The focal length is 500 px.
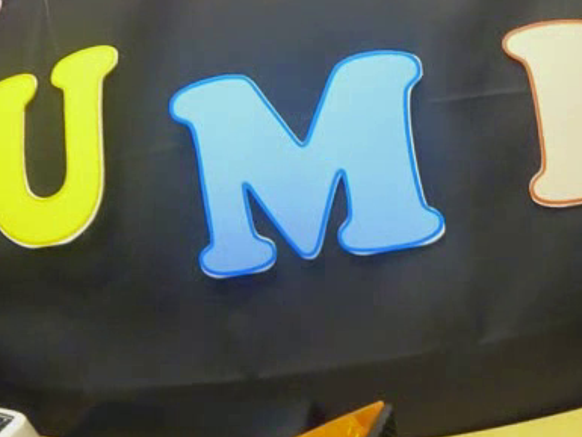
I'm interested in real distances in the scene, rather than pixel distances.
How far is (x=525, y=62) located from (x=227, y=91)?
426 millimetres

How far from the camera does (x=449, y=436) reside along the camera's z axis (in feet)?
2.119

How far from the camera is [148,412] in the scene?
728 mm

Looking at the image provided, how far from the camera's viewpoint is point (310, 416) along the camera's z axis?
1.770 feet

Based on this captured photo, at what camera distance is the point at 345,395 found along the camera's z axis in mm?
677

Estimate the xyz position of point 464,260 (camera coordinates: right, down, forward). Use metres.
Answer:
(0.238, 0.068, 0.637)

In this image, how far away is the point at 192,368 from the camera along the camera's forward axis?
2.332 ft

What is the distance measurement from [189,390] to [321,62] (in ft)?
1.898

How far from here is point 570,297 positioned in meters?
0.610

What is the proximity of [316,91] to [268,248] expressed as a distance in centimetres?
24.9

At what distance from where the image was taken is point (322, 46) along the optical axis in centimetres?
64.1

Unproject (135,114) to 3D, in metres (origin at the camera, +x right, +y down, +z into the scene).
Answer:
(-0.244, -0.163, 0.684)

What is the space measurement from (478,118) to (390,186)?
0.535 ft

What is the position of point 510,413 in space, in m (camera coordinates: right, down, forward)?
(0.307, 0.348, 0.635)

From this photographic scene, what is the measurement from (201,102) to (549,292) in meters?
0.588

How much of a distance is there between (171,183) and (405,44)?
395 mm

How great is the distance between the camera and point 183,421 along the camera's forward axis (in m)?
0.719

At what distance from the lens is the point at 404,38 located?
62.4cm
